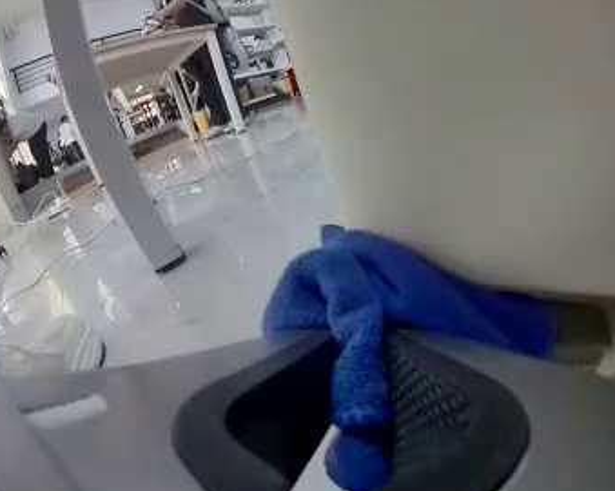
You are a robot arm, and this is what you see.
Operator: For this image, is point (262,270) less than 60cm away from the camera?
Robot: Yes
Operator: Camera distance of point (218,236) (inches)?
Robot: Roughly 18.6in
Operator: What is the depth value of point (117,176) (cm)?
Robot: Roughly 33.6cm
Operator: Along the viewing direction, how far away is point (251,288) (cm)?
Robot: Roughly 32.3cm
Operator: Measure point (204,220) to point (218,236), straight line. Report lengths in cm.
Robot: Roughly 11.2cm
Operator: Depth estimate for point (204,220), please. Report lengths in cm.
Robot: Roughly 56.0cm
